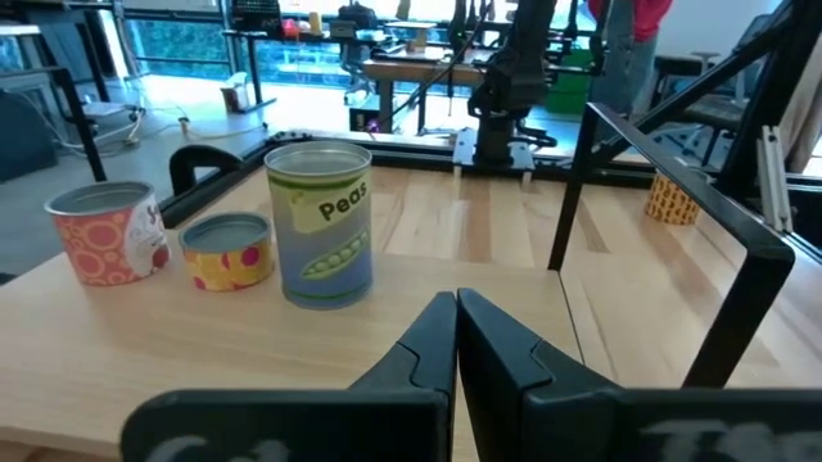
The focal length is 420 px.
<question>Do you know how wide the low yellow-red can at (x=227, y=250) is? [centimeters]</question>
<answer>Close to 5.7 cm.</answer>
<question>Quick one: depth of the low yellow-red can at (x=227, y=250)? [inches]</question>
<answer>Depth: 11.4 in.</answer>
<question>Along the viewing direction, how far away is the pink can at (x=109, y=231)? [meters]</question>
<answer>Its depth is about 0.281 m.</answer>
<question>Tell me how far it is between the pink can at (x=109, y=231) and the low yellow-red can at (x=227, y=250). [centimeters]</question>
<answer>Close to 7.9 cm.</answer>
